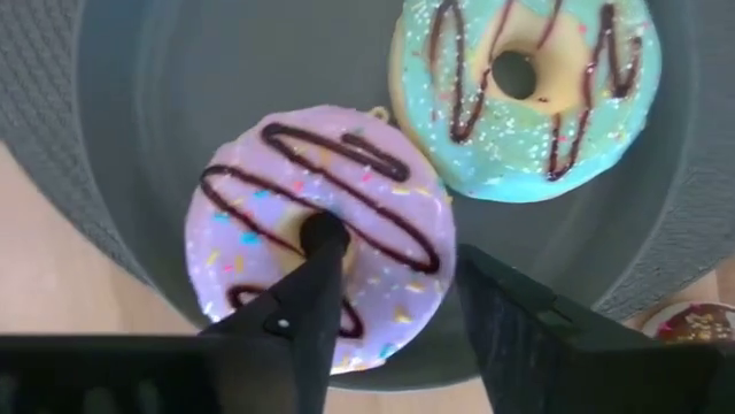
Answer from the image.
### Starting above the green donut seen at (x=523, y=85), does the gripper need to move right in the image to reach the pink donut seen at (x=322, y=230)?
no

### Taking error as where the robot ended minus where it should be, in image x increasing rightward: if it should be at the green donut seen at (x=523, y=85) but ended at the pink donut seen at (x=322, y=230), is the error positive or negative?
negative

